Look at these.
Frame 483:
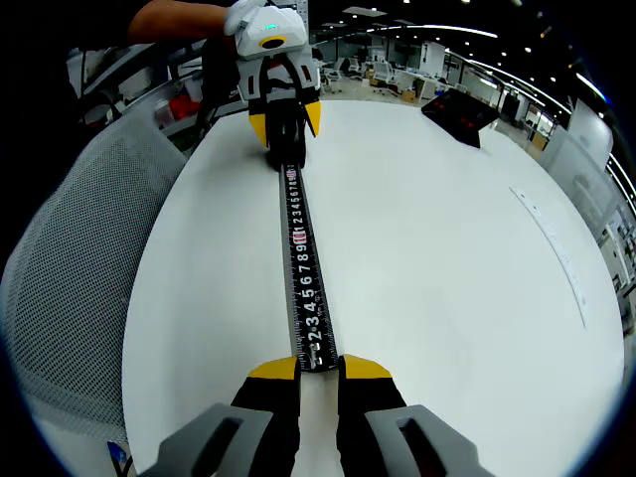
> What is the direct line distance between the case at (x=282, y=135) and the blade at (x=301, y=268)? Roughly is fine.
169 mm
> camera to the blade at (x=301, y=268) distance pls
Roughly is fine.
156 mm
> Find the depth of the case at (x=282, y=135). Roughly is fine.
222 mm
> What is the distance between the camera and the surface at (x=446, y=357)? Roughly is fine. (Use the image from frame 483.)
117 mm
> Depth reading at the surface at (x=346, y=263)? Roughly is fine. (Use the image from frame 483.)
166 mm
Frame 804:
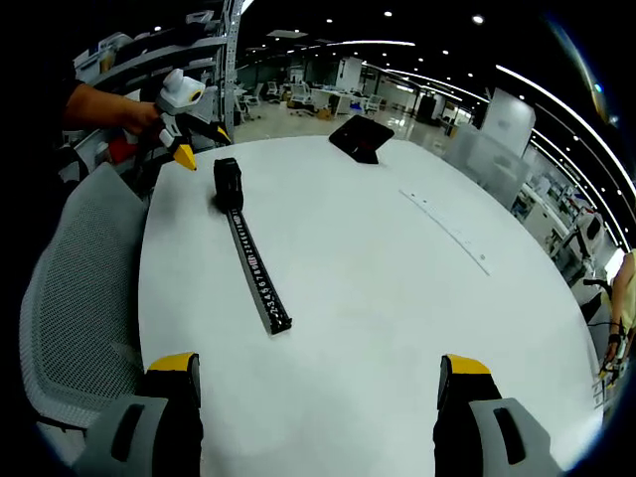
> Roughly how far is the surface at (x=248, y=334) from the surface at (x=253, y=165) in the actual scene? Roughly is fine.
427 mm
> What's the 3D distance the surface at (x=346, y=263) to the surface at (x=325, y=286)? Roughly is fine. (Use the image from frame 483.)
27 mm
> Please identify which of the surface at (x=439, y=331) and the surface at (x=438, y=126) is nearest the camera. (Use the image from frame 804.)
the surface at (x=439, y=331)
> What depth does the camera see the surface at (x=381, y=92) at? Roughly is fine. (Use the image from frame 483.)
3052 mm
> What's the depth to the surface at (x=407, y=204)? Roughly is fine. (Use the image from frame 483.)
205 mm
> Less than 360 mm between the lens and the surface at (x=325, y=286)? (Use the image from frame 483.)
yes
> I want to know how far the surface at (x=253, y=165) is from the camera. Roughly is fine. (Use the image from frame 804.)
486 mm
